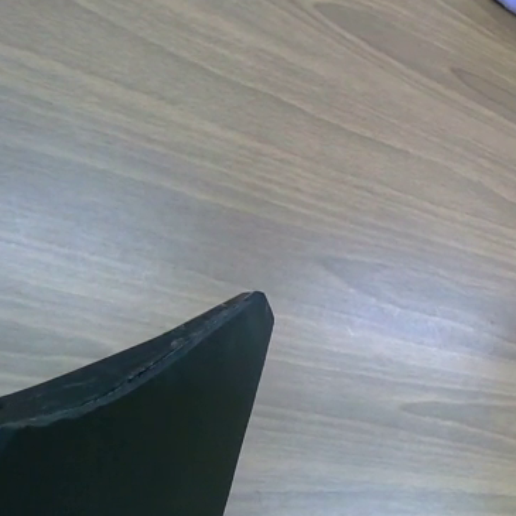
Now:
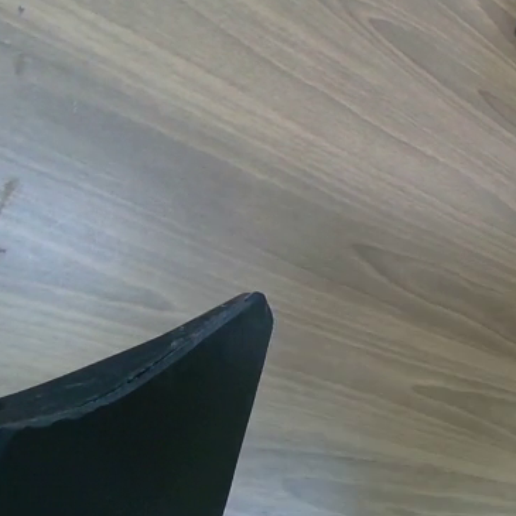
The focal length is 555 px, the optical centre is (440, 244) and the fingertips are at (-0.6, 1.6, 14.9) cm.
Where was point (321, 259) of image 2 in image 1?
[282, 279]
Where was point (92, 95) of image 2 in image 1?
out of view
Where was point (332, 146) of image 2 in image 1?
[284, 152]
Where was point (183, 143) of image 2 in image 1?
[107, 172]
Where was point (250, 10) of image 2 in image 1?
[173, 12]
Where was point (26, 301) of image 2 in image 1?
out of view
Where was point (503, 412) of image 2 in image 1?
[509, 420]
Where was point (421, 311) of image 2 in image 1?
[404, 322]
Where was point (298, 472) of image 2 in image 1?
[278, 514]
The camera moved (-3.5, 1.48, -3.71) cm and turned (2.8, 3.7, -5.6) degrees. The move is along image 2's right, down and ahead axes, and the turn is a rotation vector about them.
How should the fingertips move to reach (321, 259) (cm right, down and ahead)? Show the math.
Same point in image 1: (282, 279)
Lens distortion: small
Corrected for the turn = (282, 279) rotated by (-2.8, -3.7, 5.6) degrees = (238, 290)
Disparity in x = 238 − 321 = -83 px
Pixels from centre = 238 − 440 = -202 px
Depth = (focal length × move right − pixels from centre × move ahead) ÷ disparity = (555 × (-3.5) − (-202) × (-3.71)) ÷ (-83) = (-1942.5 − 749.42) ÷ (-83) = -2691.92 ÷ (-83) = 32.4 cm
Right of the camera = (x − centre x) × depth ÷ focal length = (321 − 440) × 32.4 ÷ 555 = -6.9 cm
Down from the camera = (y − centre y) × depth ÷ focal length = (259 − 244) × 32.4 ÷ 555 = 0.9 cm
From the fingertips = (right, down, depth) − fingertips = (-6.9, 0.9, 32.4) − (-0.6, 1.6, 14.9) = (-6.3, -0.7, 17.5) cm
Would the fingertips close on that exact spot? no
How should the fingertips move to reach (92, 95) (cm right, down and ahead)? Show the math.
Same point in image 1: out of view, so can't triangulate
Estimated depth ≈ 26.3 cm
Right of the camera ≈ -16.7 cm
Down from the camera ≈ -7.1 cm
From the fingertips = (right, down, depth) − fingertips = (-16.7, -7.1, 26.3) − (-0.6, 1.6, 14.9) = (-16.1, -8.7, 11.4) cm
Would the fingertips close on that exact spot? no
